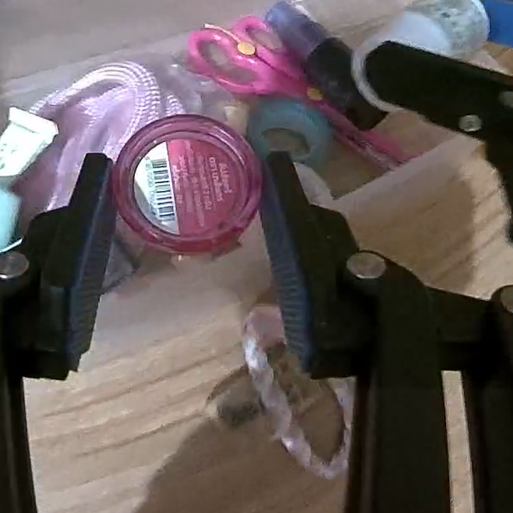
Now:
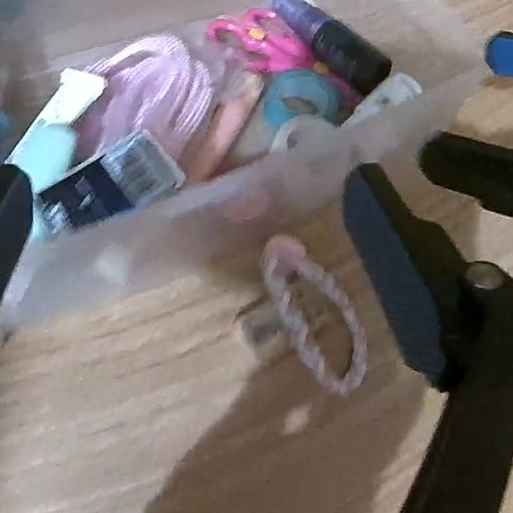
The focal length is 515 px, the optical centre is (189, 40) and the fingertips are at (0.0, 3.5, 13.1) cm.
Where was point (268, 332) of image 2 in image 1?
[247, 413]
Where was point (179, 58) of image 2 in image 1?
[148, 89]
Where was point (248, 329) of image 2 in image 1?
[224, 409]
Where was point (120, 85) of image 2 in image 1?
[80, 120]
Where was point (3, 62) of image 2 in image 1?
out of view
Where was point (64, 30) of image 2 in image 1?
[27, 42]
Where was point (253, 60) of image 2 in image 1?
[240, 81]
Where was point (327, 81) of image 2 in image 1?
[320, 110]
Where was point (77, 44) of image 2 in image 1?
[40, 61]
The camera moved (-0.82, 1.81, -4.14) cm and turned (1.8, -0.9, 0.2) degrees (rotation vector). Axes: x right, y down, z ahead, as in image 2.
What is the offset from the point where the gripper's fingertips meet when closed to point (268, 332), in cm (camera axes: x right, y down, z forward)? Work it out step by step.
Match in image 1: (247, 413)
Lens distortion: too large to triangulate
Depth: about 19.2 cm
Right of the camera: about 3.3 cm
Down from the camera: about 12.4 cm
From the fingertips = (right, down, depth) - fingertips = (3.3, 12.4, 19.2) - (0.0, 3.5, 13.1) = (3.3, 8.9, 6.1) cm
Between the fingers? no
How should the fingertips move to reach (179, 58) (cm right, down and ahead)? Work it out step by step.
Match in image 1: (148, 89)
Lens distortion: small
Without the rotation = (148, 89) rotated by (-1.8, 0.9, -0.2) degrees = (156, 105)
Parallax in y = 105 - 58 = 47 px
Pixels from centre = 105 - 40 = 65 px
Depth = (focal length * move down - pixels from centre * move ahead) / parallax = (515 * 1.81 - 65 * (-4.14)) / 47 = (932.15 - (-269.1)) / 47 = 1201.25 / 47 = 25.6 cm
Right of the camera = (x - centre x) * depth / focal length = (179 - 189) * 25.6 / 515 = -0.5 cm
Down from the camera = (y - centre y) * depth / focal length = (58 - 40) * 25.6 / 515 = 0.9 cm
From the fingertips = (right, down, depth) - fingertips = (-0.5, 0.9, 25.6) - (0.0, 3.5, 13.1) = (-0.5, -2.6, 12.5) cm
Between the fingers? no
